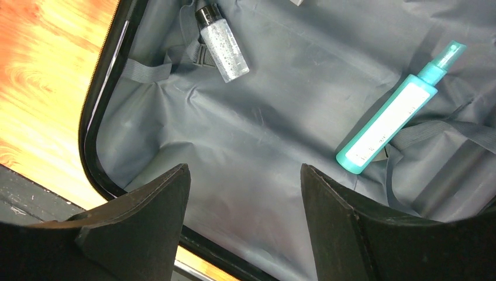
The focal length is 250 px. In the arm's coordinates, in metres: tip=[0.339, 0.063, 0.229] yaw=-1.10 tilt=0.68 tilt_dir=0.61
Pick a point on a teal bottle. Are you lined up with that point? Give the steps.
Teal bottle: at (389, 120)
Where the gripper would land, going straight down: (259, 124)
Error right in the image ≈ 0.152 m
Error up in the image ≈ 0.009 m
Image right, in the arm's axes = (cos(yaw), sin(yaw)) = (cos(-1.10), sin(-1.10)) = (0.454, -0.891)
Image up, in the arm's axes = (-sin(yaw), cos(yaw)) = (0.891, 0.454)
Move = error right × image right + error up × image up = 0.152 × (0.454, -0.891) + 0.009 × (0.891, 0.454) = (0.077, -0.131) m
Target = tip + move = (0.339, 0.063) + (0.077, -0.131) = (0.416, -0.068) m
Length of the move = √(0.077² + (-0.131)²) = 0.152 m
Lined up (within 0.02 m)? 0.152 ≥ 0.02, so no
